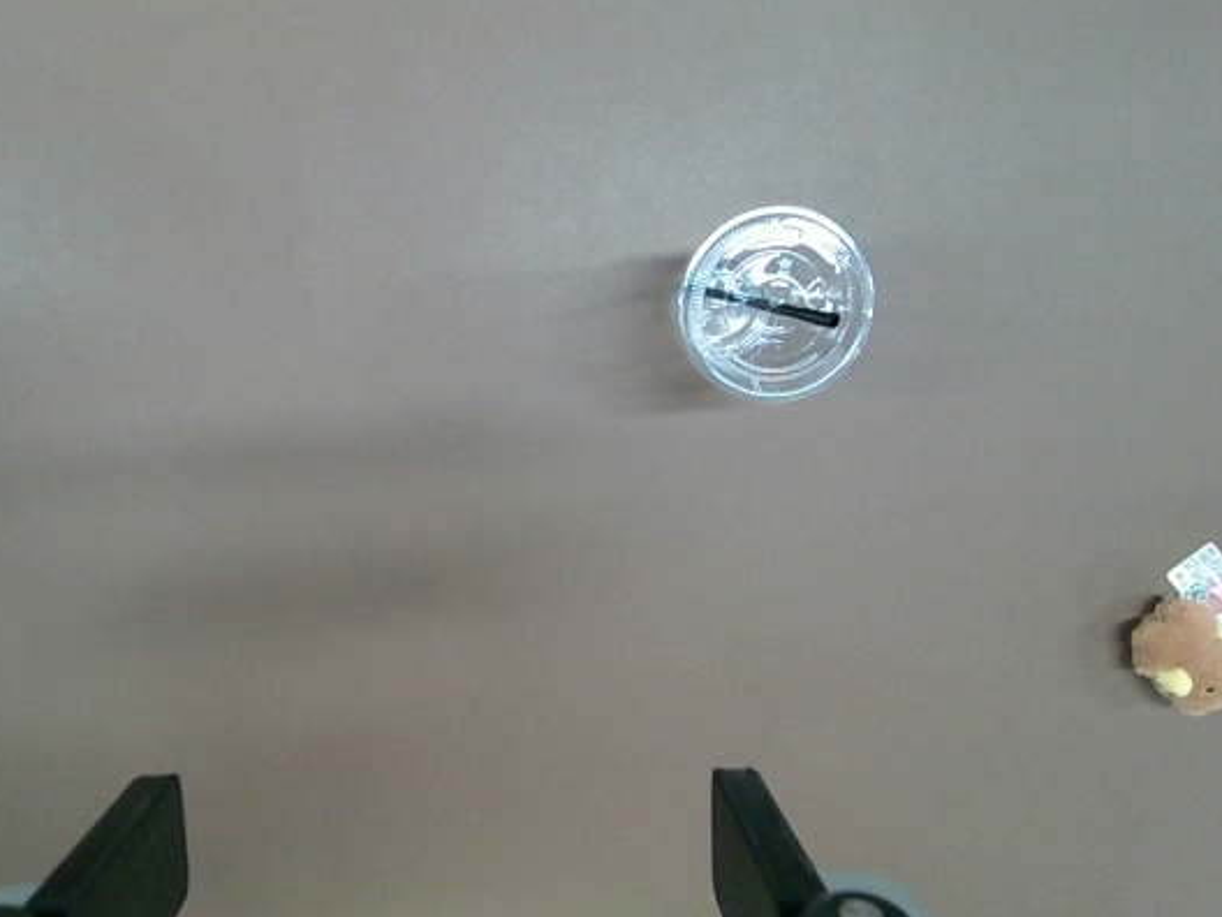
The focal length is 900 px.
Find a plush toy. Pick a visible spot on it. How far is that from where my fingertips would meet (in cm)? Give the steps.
Where the fingertips would meet: at (449, 786), depth ≈ 16.4 cm
Plush toy: at (1183, 647), depth ≈ 58.7 cm
Forward = object depth - fingertip depth = 58.7 - 16.4 = 42.3 cm
Right of the fingertips ≈ 45.8 cm
Down from the fingertips ≈ 6.4 cm
Distance = √(forward² + right² + down²) = √(42.3² + 45.8² + 6.4²) = 62.7 cm
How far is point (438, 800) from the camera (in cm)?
65.9
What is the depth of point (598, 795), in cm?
65.4
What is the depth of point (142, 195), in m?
0.585
